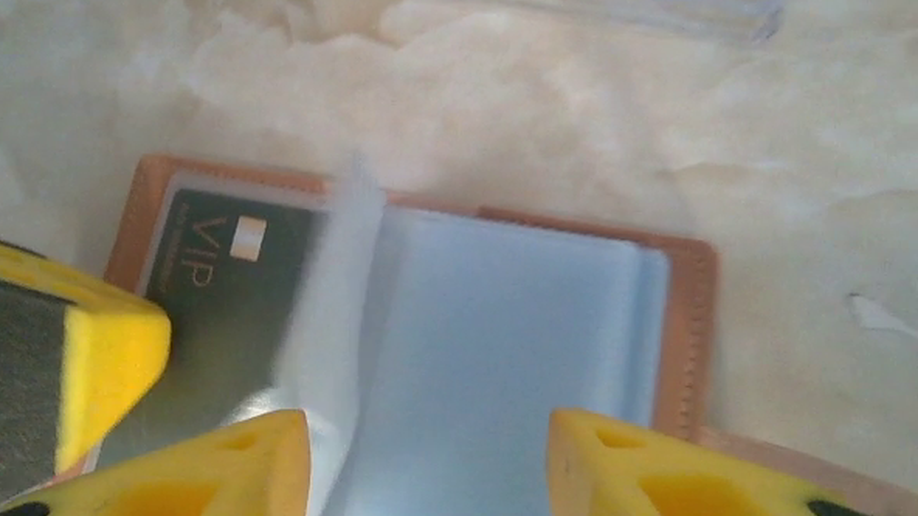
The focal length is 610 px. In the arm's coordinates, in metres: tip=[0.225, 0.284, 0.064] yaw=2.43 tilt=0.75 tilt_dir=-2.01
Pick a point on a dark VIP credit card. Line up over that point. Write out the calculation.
Dark VIP credit card: pixel (227, 268)
Where the gripper would land: (478, 420)
Offset right in the image ≈ -0.067 m
Offset up in the image ≈ 0.038 m
Image right, in the arm's axes = (cos(yaw), sin(yaw)) = (cos(2.43), sin(2.43)) = (-0.757, 0.653)
Image up, in the arm's axes = (-sin(yaw), cos(yaw)) = (-0.653, -0.757)
Move = offset right · image right + offset up · image up = -0.067 · (-0.757, 0.653) + 0.038 · (-0.653, -0.757) = (0.026, -0.073) m
New position = tip + move = (0.225, 0.284) + (0.026, -0.073) = (0.251, 0.211) m
Distance to move = √(0.026² + (-0.073)²) = 0.077 m
Lined up before the move (within 0.02 m)? 0.077 ≥ 0.02, so no
